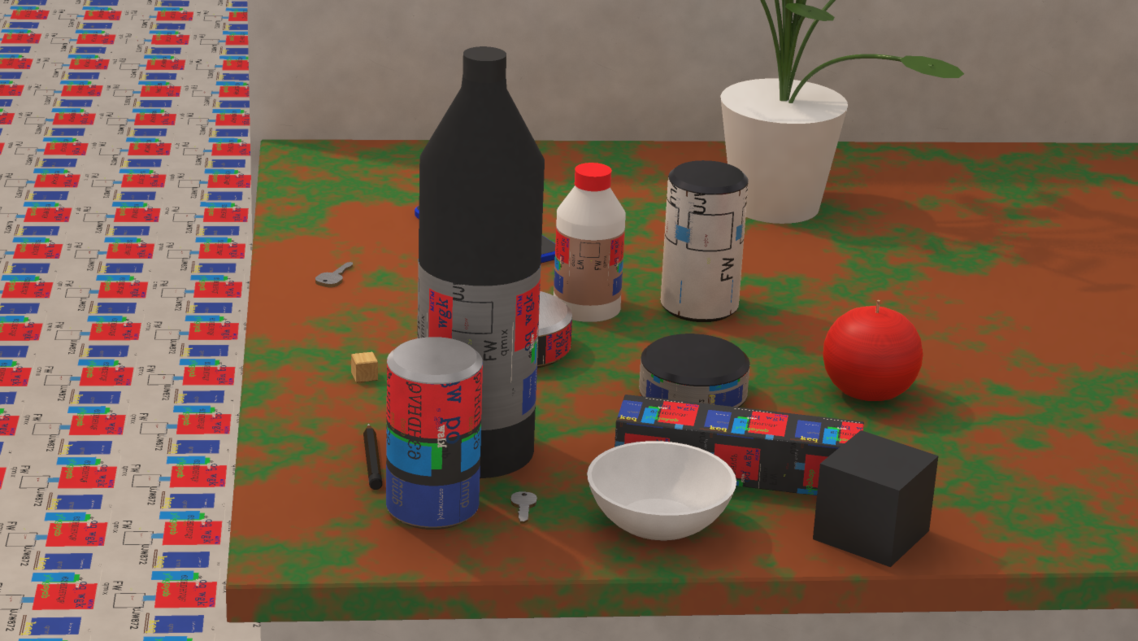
> Guess how far the can at pixel (x=704, y=241) is from the lens. Answer in meters. Use a full sentence.
The can at pixel (x=704, y=241) is at a depth of 1.94m.
> Tell me the depth offset from the spot at pixel (x=504, y=390) to the spot at pixel (x=15, y=229). Answer in meters. Use a full sentence.
In this image, the spot at pixel (x=15, y=229) is behind the spot at pixel (x=504, y=390) by roughly 2.42m.
> Could you estimate how far the spot at pixel (x=675, y=318) is from the camera in meters? Use a full sentence.
The spot at pixel (x=675, y=318) appears at a camera distance of 1.98m.
> Order the spot at pixel (x=938, y=563) and the spot at pixel (x=129, y=307) by distance to the camera: which is closest? Use a full sentence.
Looking at the spot at pixel (x=938, y=563) and the spot at pixel (x=129, y=307), what sits nearer the lens is the spot at pixel (x=938, y=563).
> What distance separates the key at pixel (x=523, y=504) from the camera in meters? Use a full sentence.
Looking through the camera, the key at pixel (x=523, y=504) is about 1.69m away.
> So how far away from us is the bottle at pixel (x=590, y=246) in this picture in meters? Use a full sentence.
The z-distance from the camera to the bottle at pixel (x=590, y=246) is 1.94m.
